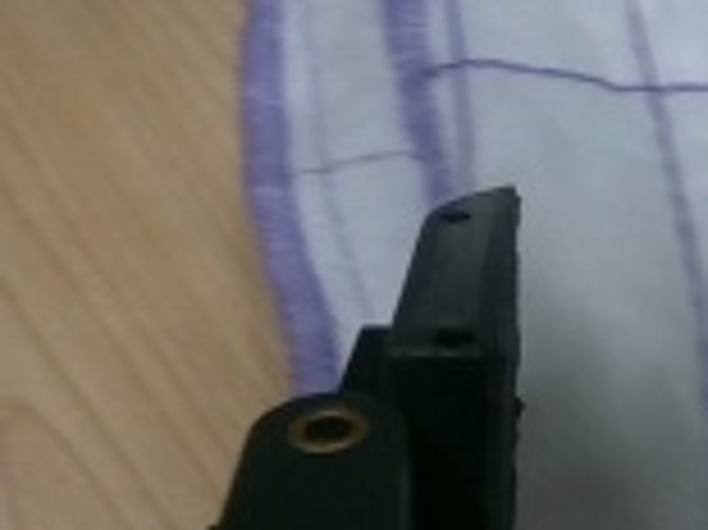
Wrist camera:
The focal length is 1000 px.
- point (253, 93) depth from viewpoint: 0.169 m
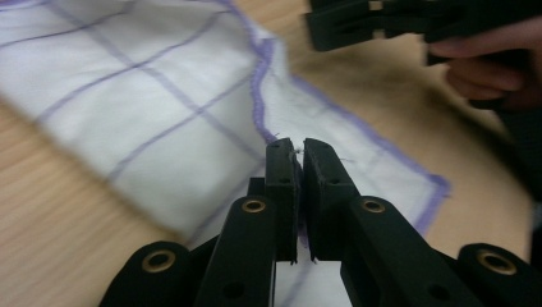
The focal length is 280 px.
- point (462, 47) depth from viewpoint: 0.145 m
